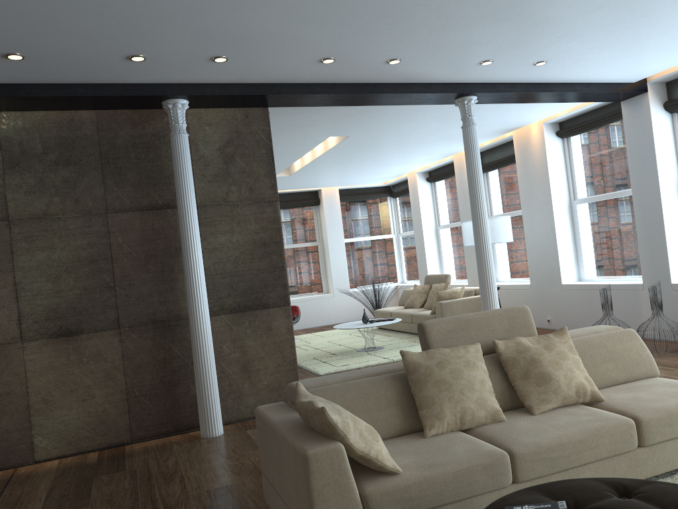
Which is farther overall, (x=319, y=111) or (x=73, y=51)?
(x=319, y=111)

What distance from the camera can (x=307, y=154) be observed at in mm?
9530

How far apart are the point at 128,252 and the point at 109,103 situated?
50.1 inches

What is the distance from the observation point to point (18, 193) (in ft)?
15.9

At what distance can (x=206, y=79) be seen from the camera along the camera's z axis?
4902 millimetres

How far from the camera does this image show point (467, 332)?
355 centimetres

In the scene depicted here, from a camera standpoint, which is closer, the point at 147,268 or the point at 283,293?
the point at 147,268

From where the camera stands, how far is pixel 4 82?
446 centimetres

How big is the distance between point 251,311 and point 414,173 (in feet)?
24.3

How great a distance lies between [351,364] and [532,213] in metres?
3.65

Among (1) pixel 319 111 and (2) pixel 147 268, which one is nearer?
(2) pixel 147 268

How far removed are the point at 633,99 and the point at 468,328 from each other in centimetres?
490

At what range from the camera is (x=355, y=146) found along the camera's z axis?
8.52m

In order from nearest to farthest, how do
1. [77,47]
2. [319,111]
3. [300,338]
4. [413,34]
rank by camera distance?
[77,47]
[413,34]
[319,111]
[300,338]

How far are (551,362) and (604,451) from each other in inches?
22.9

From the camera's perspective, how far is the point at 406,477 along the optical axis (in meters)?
2.61

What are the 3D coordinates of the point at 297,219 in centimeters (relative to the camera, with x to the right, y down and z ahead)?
(-93, -78, 1313)

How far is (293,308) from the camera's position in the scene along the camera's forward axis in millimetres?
11131

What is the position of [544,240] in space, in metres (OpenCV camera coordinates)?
(3.03, -0.20, 8.65)

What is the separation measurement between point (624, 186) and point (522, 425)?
222 inches

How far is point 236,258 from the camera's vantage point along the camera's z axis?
5.45 meters

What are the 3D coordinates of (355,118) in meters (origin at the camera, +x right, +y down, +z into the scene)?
(0.20, -1.59, 6.85)

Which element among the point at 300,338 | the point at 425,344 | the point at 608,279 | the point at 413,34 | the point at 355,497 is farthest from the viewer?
the point at 300,338
